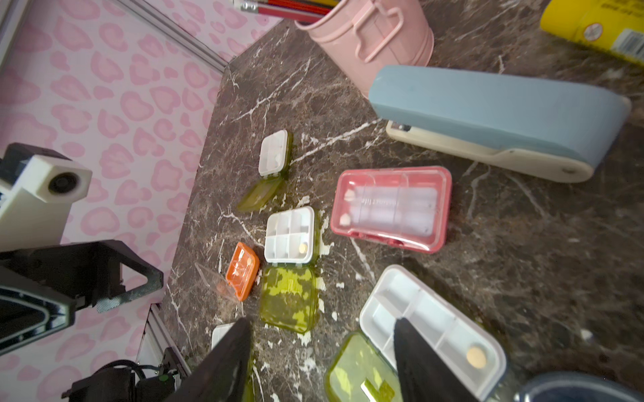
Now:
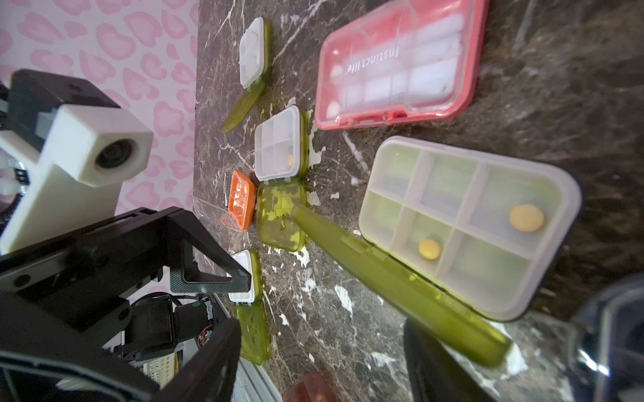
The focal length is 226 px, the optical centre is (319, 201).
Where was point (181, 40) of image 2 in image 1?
[195, 112]
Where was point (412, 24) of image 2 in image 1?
[405, 183]
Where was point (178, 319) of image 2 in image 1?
[141, 396]
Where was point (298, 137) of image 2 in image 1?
[312, 232]
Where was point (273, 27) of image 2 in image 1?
[294, 138]
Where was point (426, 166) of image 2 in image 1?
[417, 282]
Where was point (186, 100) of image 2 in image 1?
[188, 161]
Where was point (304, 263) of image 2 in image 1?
[305, 342]
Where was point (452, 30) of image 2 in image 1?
[431, 196]
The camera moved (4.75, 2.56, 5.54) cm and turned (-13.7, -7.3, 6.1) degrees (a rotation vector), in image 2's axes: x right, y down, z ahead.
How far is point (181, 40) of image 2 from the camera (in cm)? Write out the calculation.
In image 1: (195, 112)
Lens distortion: small, but non-square pixels can throw off triangulation
Depth by eye ≈ 63.1 cm
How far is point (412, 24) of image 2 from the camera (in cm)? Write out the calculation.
In image 1: (405, 183)
Lens distortion: small, but non-square pixels can throw off triangulation
Depth by eye ≈ 13.8 cm
